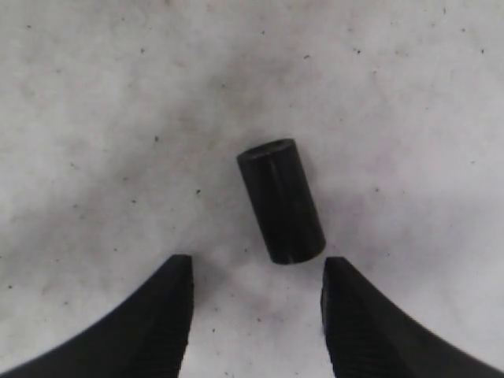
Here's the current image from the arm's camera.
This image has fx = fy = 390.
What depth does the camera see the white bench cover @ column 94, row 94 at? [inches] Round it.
Approximately 4 in
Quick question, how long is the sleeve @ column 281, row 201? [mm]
Approximately 36 mm
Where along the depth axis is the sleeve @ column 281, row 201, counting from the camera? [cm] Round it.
Approximately 11 cm
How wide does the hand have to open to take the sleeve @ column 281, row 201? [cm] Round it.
Approximately 2 cm
